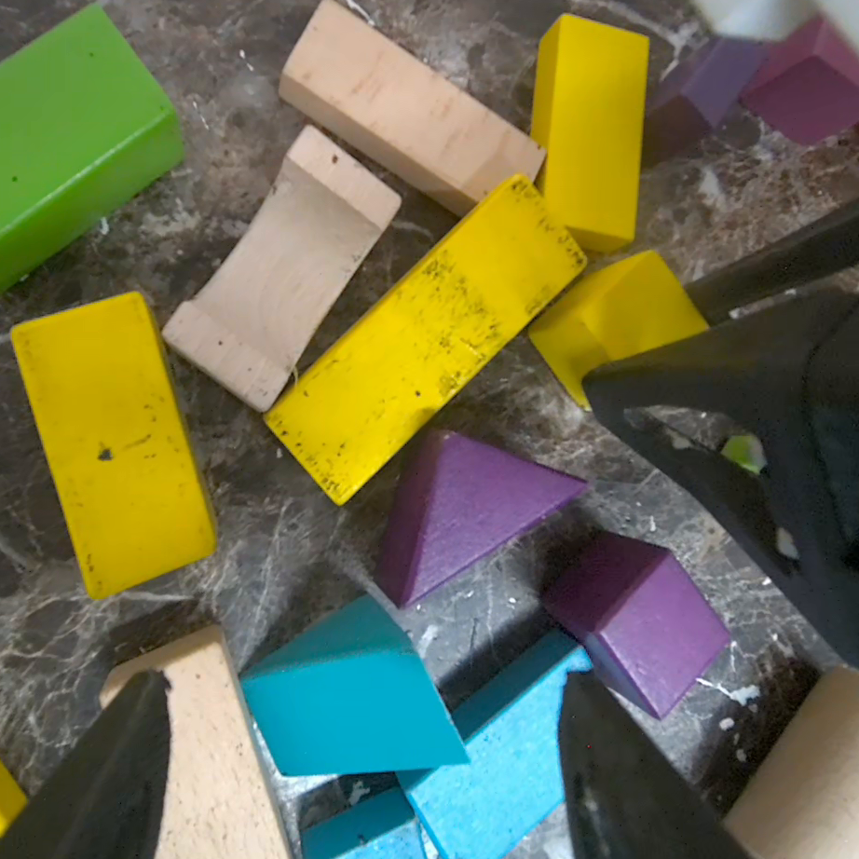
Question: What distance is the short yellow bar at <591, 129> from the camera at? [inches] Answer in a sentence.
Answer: The estimated depth of the short yellow bar at <591, 129> from the camera is 7.3in.

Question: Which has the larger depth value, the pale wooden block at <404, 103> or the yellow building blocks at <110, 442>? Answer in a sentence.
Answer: Looking at the pale wooden block at <404, 103> and the yellow building blocks at <110, 442>, the one further back is the pale wooden block.

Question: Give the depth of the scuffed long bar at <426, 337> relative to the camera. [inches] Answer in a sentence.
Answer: The scuffed long bar at <426, 337> lies at roughly 6.3in from the camera.

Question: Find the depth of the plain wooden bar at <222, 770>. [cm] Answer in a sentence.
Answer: From the lens, the plain wooden bar at <222, 770> is about 14.9cm away.

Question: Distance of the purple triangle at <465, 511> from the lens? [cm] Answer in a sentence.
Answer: From the lens, the purple triangle at <465, 511> is about 15.1cm away.

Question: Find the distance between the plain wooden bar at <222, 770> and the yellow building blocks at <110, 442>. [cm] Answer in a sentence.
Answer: distance from the plain wooden bar at <222, 770> to the yellow building blocks at <110, 442> is roughly 7.9cm

